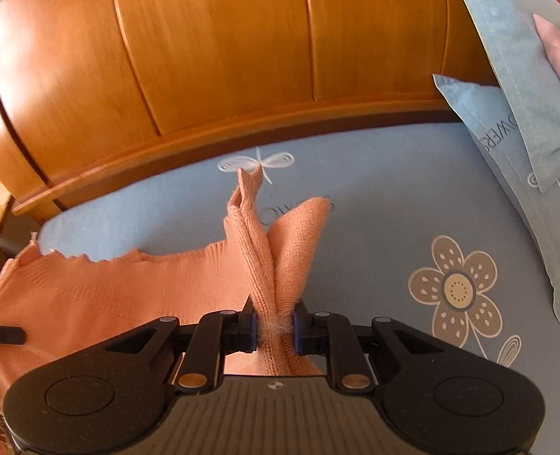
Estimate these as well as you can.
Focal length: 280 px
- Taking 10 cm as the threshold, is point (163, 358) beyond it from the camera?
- No.
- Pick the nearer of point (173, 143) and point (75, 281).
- Point (75, 281).
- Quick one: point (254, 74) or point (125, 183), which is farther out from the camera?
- Point (125, 183).
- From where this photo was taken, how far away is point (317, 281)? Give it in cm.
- 32.8 cm.
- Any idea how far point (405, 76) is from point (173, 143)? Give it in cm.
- 40.2 cm.
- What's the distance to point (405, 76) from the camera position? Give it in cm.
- 39.1 cm.
